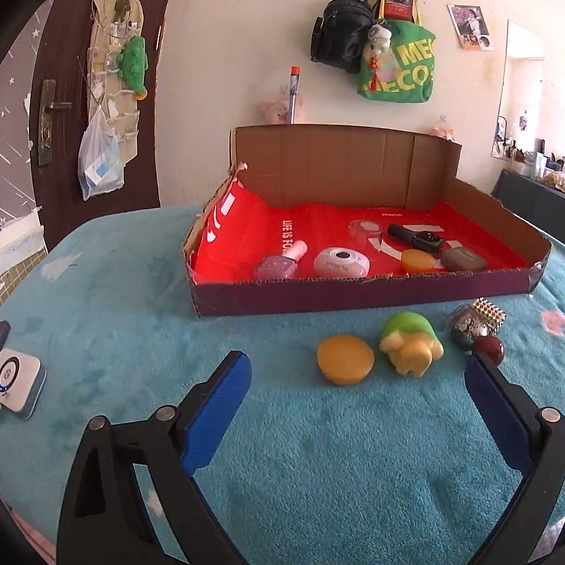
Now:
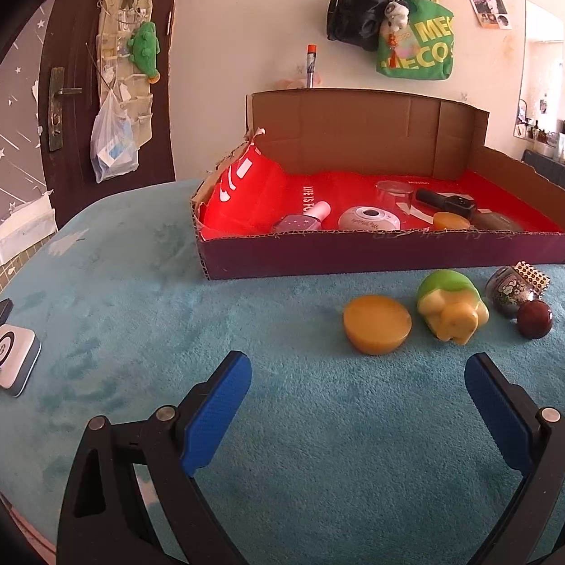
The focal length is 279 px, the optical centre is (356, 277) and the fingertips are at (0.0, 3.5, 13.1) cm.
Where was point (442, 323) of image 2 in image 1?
[400, 359]
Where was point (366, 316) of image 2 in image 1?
[336, 353]
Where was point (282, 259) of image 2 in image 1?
[264, 302]
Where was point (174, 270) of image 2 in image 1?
[168, 305]
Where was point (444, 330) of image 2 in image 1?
[402, 365]
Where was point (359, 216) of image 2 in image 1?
[332, 259]
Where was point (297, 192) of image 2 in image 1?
[277, 228]
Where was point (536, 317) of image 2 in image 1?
[488, 350]
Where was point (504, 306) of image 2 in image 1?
[460, 341]
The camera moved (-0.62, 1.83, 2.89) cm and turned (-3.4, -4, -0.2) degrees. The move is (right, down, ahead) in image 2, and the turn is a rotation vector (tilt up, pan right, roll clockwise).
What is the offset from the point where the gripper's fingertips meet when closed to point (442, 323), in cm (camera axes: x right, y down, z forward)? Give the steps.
Same point in image 1: (400, 359)
Lens distortion: small
Corrected for the turn = (400, 359) rotated by (3.4, 4, 0.2) degrees = (419, 342)
Shift in x = 419 - 442 = -23 px
Pixels from centre = 419 - 356 = 63 px
Depth = (focal length * move right - pixels from centre * move ahead) / shift = (279 * (-0.62) - 63 * 2.89) / (-23) = (-172.98 - 182.07) / (-23) = -355.05 / (-23) = 15.4 cm
Right of the camera ≈ 5.0 cm
Down from the camera ≈ 2.6 cm
Offset = (right, down, depth) - fingertips = (5.0, 2.6, 15.4) - (0.0, 3.5, 13.1) = (5.0, -0.9, 2.3) cm
Would closing now pinch that exact spot? no
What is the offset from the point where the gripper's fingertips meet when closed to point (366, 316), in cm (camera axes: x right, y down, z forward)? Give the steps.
Same point in image 1: (336, 353)
Lens distortion: too large to triangulate
Depth ≈ 15.0 cm
Right of the camera = (x - centre x) * depth / focal length = (366 - 356) * 15.0 / 279 = 0.5 cm
Down from the camera = (y - centre y) * depth / focal length = (316 - 277) * 15.0 / 279 = 2.1 cm
Offset = (right, down, depth) - fingertips = (0.5, 2.1, 15.0) - (0.0, 3.5, 13.1) = (0.5, -1.4, 1.9) cm
Would closing now pinch that exact spot? no
